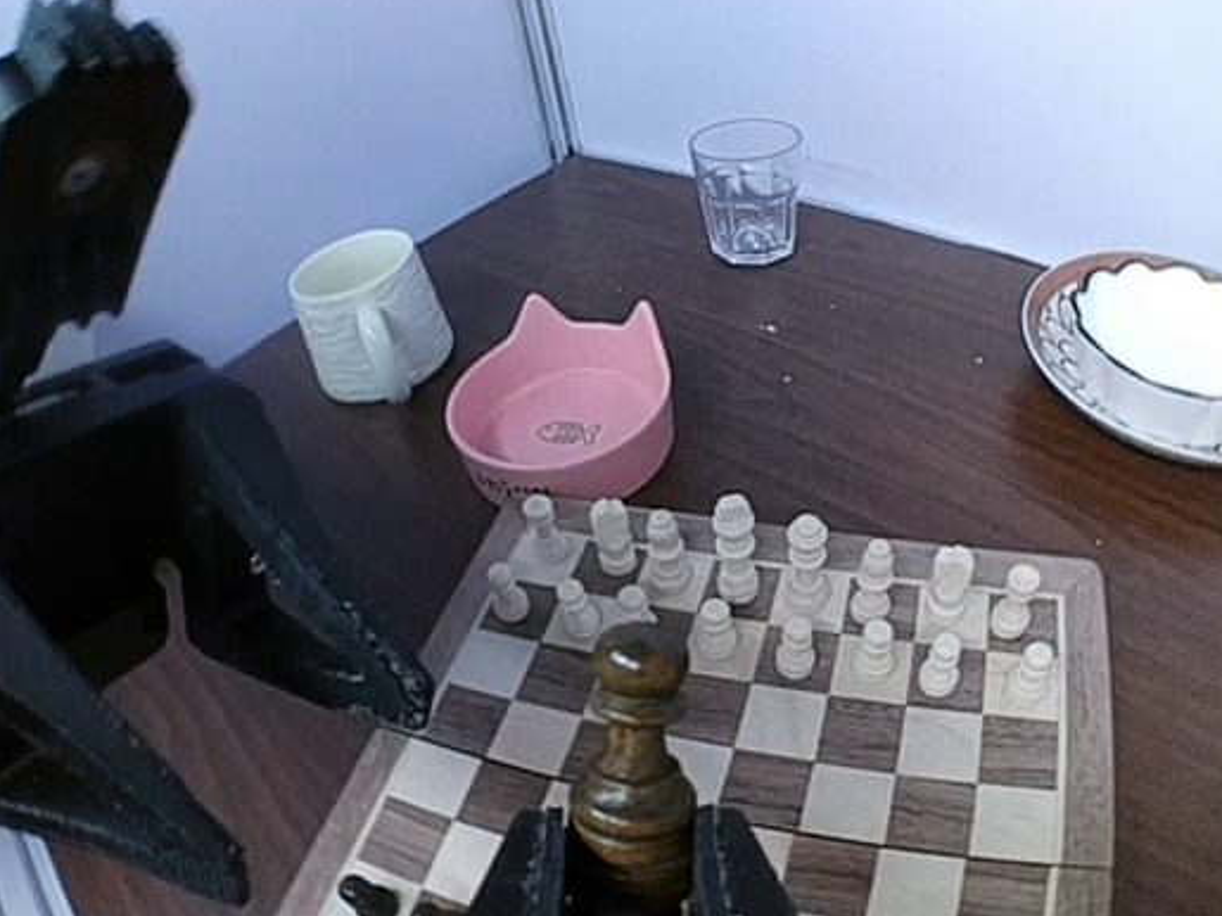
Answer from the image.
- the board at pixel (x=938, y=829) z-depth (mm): 239
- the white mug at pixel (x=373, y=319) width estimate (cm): 9
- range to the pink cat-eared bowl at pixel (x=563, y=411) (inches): 19
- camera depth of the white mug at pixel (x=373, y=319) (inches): 19
